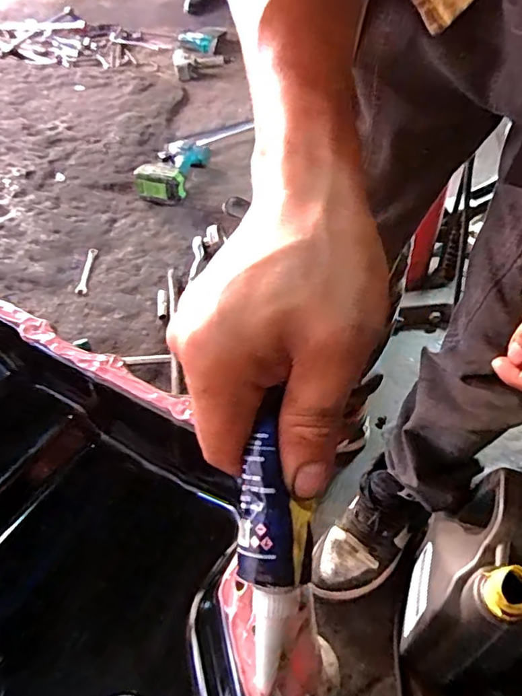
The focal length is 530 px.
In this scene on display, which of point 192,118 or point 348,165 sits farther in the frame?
point 192,118

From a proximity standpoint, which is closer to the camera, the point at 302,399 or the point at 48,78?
the point at 302,399

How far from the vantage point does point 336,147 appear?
193 millimetres

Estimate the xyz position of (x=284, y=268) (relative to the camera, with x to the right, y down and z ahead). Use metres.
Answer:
(0.008, -0.026, 0.176)

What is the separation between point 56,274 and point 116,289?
0.16m

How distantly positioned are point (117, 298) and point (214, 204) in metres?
0.45

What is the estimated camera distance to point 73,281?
1290 mm

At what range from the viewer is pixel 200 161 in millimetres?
1688

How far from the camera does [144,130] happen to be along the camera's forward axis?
1827 mm

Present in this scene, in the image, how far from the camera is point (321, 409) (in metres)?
0.18

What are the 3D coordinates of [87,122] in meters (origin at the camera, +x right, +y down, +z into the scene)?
(-0.610, -0.792, 1.859)

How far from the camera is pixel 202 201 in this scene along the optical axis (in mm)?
1544

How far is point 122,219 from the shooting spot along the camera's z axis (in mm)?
1488

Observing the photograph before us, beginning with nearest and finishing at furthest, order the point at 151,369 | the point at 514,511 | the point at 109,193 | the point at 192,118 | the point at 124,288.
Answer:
the point at 514,511 → the point at 151,369 → the point at 124,288 → the point at 109,193 → the point at 192,118

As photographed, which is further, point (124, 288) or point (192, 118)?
point (192, 118)

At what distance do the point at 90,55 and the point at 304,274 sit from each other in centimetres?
263.0

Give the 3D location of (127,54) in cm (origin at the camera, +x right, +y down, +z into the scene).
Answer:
(-59.2, -130.2, 234.7)

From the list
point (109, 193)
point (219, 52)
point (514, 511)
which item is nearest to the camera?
point (514, 511)

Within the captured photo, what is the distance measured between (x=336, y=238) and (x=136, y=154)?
1.70m

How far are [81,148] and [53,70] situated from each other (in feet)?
2.20

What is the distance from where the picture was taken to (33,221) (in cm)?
143.5

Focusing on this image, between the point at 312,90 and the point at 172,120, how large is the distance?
1.89 m

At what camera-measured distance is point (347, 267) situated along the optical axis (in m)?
0.18
